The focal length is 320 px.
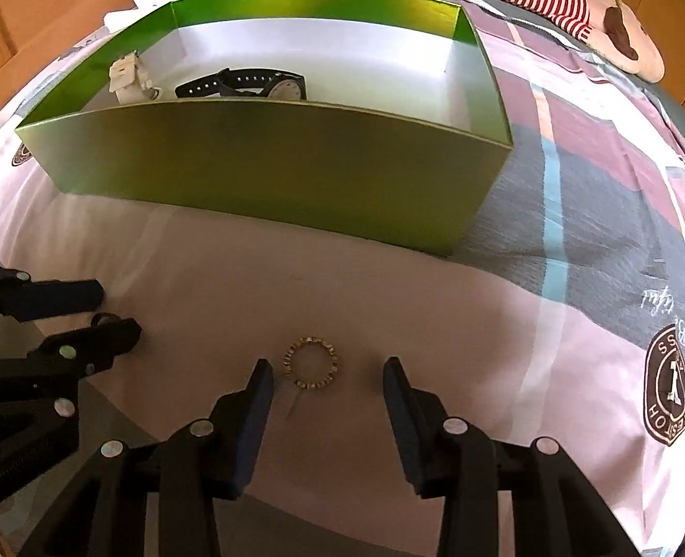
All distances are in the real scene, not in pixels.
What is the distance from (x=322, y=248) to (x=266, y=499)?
0.111m

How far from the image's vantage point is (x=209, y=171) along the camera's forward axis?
0.414ft

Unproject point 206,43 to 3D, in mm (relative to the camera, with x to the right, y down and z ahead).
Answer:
(-132, -236, 234)

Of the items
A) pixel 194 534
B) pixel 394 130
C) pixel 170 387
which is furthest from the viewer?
pixel 170 387

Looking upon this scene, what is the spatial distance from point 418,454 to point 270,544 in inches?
3.06

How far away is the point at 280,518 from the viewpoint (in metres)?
0.096

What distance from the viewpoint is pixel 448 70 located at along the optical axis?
218 mm

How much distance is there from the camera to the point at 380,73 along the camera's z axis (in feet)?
0.733

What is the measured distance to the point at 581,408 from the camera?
11.6 cm

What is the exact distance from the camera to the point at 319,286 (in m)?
0.139

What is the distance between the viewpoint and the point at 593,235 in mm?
161

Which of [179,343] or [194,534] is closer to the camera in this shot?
[194,534]

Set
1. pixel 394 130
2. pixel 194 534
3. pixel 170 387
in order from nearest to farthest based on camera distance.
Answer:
pixel 194 534 → pixel 394 130 → pixel 170 387

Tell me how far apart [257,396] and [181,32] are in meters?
0.339

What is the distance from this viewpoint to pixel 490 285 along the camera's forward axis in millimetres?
140

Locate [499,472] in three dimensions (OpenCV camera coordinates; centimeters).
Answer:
(4.0, 4.8, 6.3)

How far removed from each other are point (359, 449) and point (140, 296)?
12.2cm

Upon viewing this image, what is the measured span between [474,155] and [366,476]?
12.1 centimetres

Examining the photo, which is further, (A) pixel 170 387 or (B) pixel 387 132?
(A) pixel 170 387

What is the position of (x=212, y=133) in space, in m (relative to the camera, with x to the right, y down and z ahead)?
(-0.049, -0.055, 0.105)

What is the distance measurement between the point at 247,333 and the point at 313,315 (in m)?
0.029

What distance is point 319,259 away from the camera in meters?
0.145

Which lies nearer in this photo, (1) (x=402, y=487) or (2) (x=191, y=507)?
(2) (x=191, y=507)
